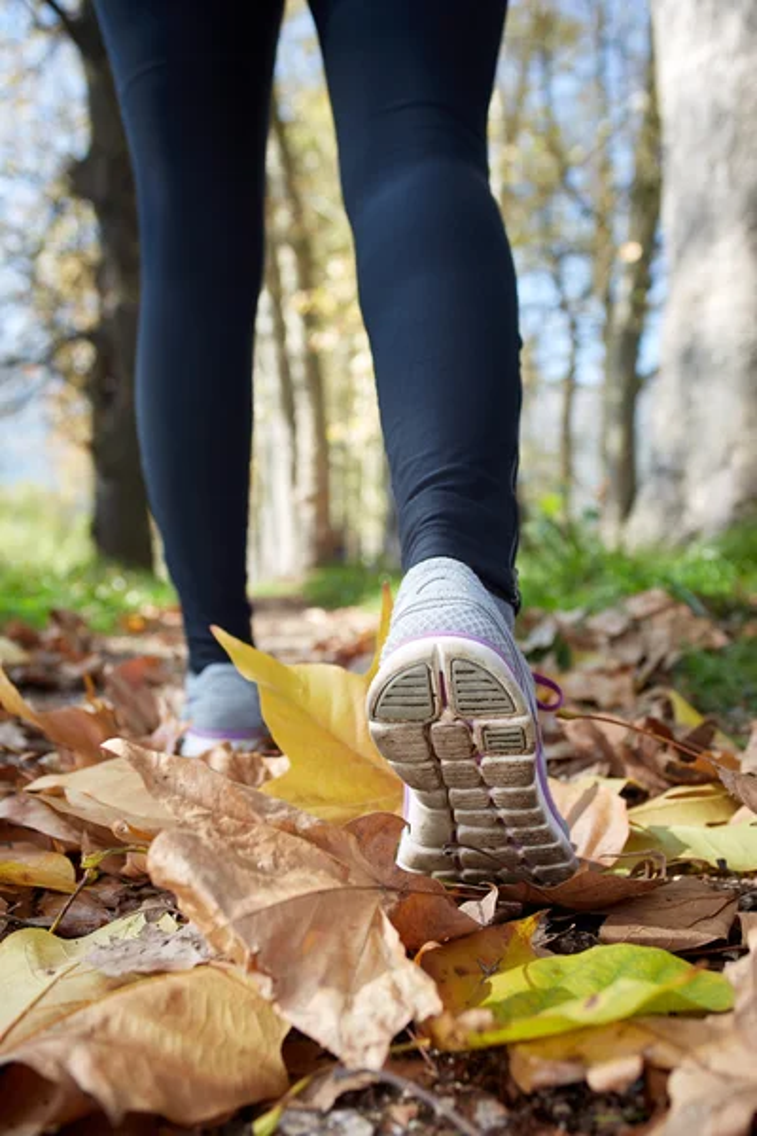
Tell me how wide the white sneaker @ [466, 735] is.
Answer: 8.6 centimetres
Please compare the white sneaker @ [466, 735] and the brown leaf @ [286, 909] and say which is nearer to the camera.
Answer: the brown leaf
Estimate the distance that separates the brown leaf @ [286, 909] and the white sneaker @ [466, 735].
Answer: 15.8 centimetres
